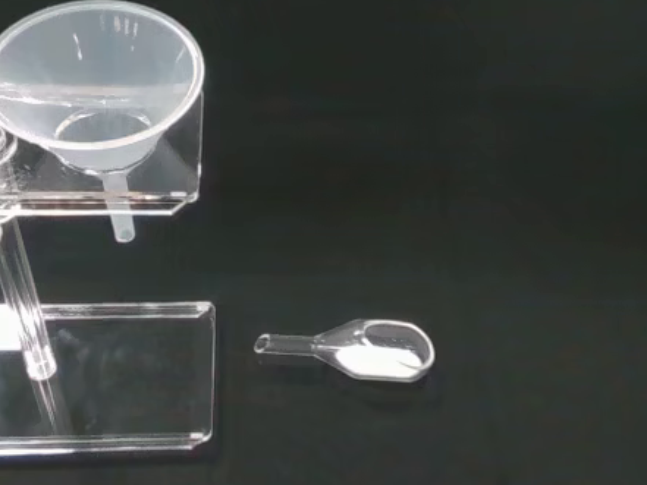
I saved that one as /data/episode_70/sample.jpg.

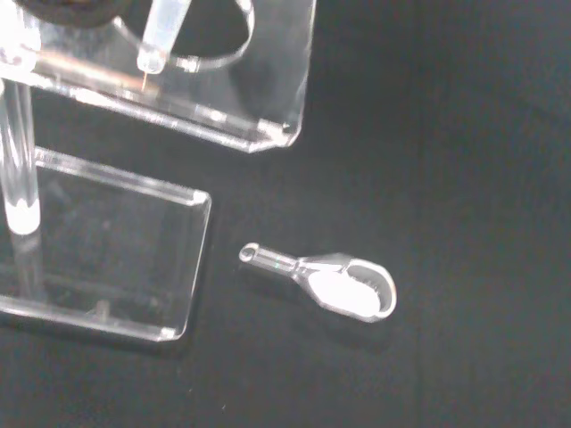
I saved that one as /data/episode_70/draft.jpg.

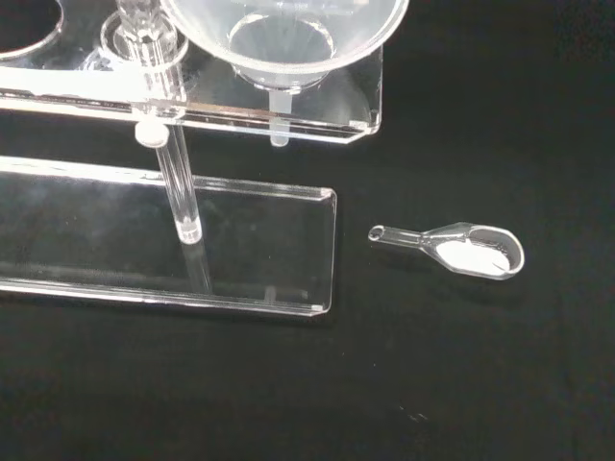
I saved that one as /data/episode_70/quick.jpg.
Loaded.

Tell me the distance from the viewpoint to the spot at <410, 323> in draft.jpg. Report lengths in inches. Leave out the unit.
14.6

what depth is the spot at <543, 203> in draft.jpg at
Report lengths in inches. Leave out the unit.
18.6

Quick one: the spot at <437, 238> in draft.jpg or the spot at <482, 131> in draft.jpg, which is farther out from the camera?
spot at <482, 131> in draft.jpg

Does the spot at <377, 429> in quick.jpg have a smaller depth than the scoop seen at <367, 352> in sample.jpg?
Yes.

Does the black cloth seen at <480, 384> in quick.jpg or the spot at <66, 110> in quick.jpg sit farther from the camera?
black cloth seen at <480, 384> in quick.jpg

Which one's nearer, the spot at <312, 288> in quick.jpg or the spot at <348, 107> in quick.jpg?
spot at <348, 107> in quick.jpg

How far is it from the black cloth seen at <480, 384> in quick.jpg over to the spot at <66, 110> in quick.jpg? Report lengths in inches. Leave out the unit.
11.3

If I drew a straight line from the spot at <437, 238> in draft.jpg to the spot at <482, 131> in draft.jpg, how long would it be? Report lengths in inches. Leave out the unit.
5.2

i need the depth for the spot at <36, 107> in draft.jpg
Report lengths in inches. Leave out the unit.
13.7

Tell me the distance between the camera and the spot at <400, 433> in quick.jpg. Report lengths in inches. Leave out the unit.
14.0

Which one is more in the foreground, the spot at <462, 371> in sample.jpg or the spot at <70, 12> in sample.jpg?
spot at <70, 12> in sample.jpg

